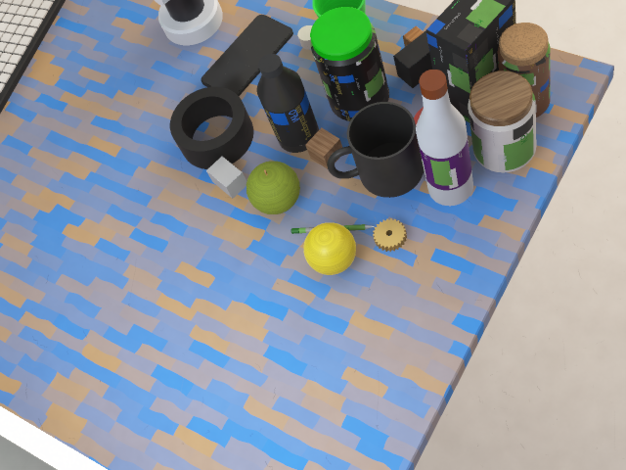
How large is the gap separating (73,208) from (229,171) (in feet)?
0.81

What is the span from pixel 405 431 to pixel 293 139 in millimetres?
433

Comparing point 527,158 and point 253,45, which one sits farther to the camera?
point 253,45

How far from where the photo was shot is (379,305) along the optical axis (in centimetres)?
119.7

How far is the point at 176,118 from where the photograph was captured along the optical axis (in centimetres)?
135.0

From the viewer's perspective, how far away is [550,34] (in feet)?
7.72

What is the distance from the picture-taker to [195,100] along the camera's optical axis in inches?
53.51

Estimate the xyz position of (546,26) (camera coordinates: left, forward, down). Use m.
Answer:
(-0.583, 2.366, -0.520)

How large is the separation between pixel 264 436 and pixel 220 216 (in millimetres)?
323

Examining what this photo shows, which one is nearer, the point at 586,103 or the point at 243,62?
the point at 586,103

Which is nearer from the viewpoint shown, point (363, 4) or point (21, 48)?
point (363, 4)

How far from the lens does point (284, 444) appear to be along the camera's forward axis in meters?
1.14

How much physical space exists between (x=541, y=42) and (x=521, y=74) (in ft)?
0.15

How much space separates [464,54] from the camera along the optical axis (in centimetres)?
116.5

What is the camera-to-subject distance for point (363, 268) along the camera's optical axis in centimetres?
122.7

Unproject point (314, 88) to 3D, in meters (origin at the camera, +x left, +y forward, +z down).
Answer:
(-0.002, 1.384, -0.214)

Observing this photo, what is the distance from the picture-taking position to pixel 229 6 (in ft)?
4.92

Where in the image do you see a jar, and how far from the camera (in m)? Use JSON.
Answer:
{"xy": [348, 61], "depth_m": 1.222}
